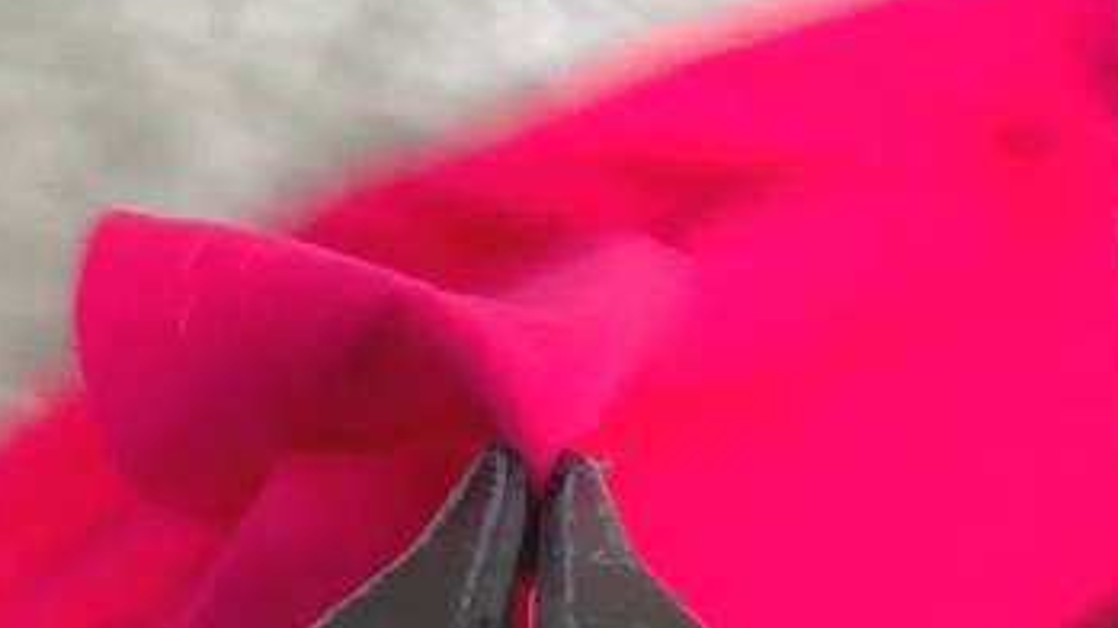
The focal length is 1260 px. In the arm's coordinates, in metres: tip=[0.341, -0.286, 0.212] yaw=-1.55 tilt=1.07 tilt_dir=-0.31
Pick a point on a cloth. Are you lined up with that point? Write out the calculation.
Cloth: pixel (796, 273)
Where the gripper would land if it went straight down: (175, 456)
Offset right in the image ≈ 0.193 m
Offset up in the image ≈ 0.062 m
Image right, in the arm's axes = (cos(yaw), sin(yaw)) = (cos(-1.55), sin(-1.55)) = (0.021, -1.000)
Image up, in the arm's axes = (-sin(yaw), cos(yaw)) = (1.000, 0.021)
Move = offset right × image right + offset up × image up = 0.193 × (0.021, -1.000) + 0.062 × (1.000, 0.021) = (0.066, -0.192) m
Target = tip + move = (0.341, -0.286) + (0.066, -0.192) = (0.407, -0.478) m
Length of the move = √(0.066² + (-0.192)²) = 0.203 m
Lined up (within 0.02 m)? 0.203 ≥ 0.02, so no
